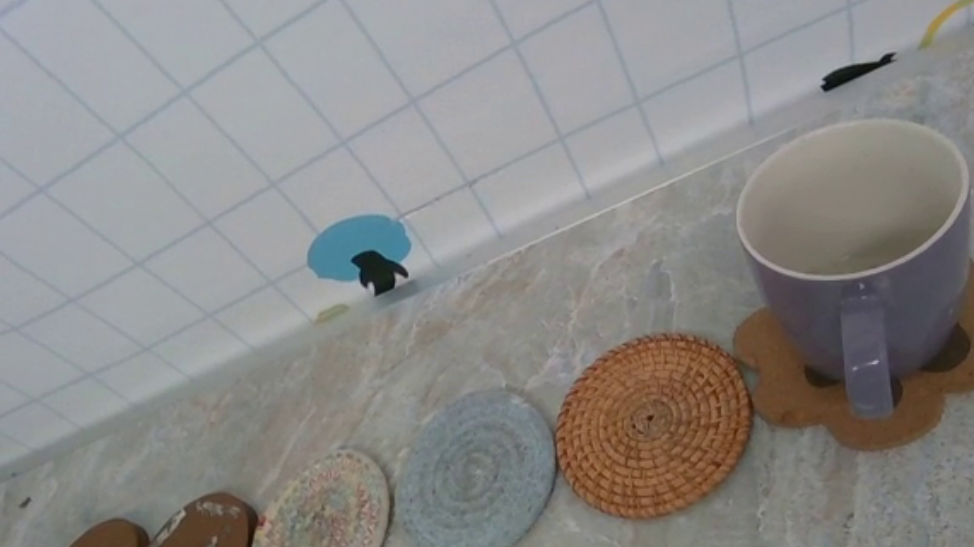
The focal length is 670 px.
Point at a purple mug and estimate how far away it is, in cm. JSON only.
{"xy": [853, 235], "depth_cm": 32.9}
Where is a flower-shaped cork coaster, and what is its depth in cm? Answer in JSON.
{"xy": [973, 354], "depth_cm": 29.3}
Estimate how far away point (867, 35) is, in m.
0.445
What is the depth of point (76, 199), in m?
0.483
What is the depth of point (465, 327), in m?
0.469
